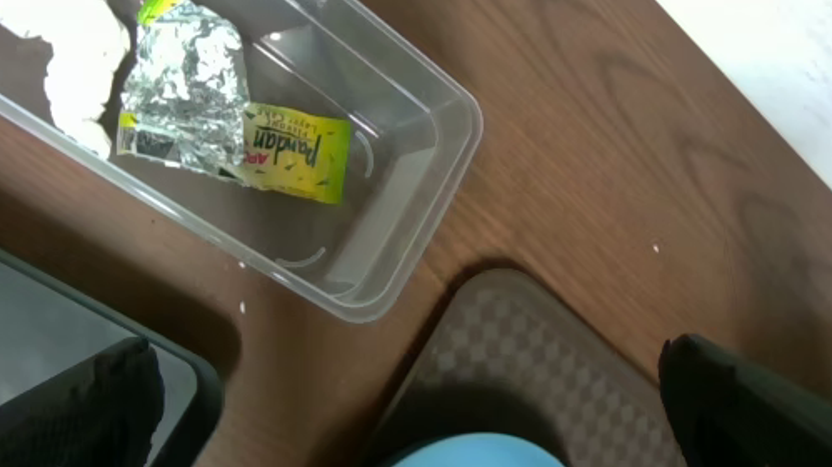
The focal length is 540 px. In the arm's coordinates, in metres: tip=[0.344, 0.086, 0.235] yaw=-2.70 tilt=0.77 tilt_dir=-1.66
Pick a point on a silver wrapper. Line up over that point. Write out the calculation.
Silver wrapper: pixel (187, 84)
Going straight down, the gripper lands at: (218, 304)
Error right in the picture ≈ -0.028 m
Error up in the picture ≈ 0.118 m
Picture right, in the arm's axes = (cos(yaw), sin(yaw)) = (cos(-2.70), sin(-2.70)) = (-0.904, -0.427)
Picture up, in the arm's axes = (-sin(yaw), cos(yaw)) = (0.427, -0.904)
Move = error right · picture right + error up · picture up = -0.028 · (-0.904, -0.427) + 0.118 · (0.427, -0.904) = (0.076, -0.095) m
Target = tip + move = (0.344, 0.086) + (0.076, -0.095) = (0.420, -0.009) m
Distance to move = √(0.076² + (-0.095)²) = 0.122 m
Lined up before moving (within 0.02 m)? 0.122 ≥ 0.02, so no
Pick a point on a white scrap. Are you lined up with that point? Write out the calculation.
White scrap: pixel (45, 4)
Going straight down, the gripper lands at: (218, 304)
Error right in the picture ≈ -0.099 m
Error up in the picture ≈ 0.149 m
Picture right, in the arm's axes = (cos(yaw), sin(yaw)) = (cos(-2.70), sin(-2.70)) = (-0.904, -0.427)
Picture up, in the arm's axes = (-sin(yaw), cos(yaw)) = (0.427, -0.904)
Move = error right · picture right + error up · picture up = -0.099 · (-0.904, -0.427) + 0.149 · (0.427, -0.904) = (0.153, -0.092) m
Target = tip + move = (0.344, 0.086) + (0.153, -0.092) = (0.497, -0.006) m
Distance to move = √(0.153² + (-0.092)²) = 0.179 m
Lined up (within 0.02 m)? 0.179 ≥ 0.02, so no
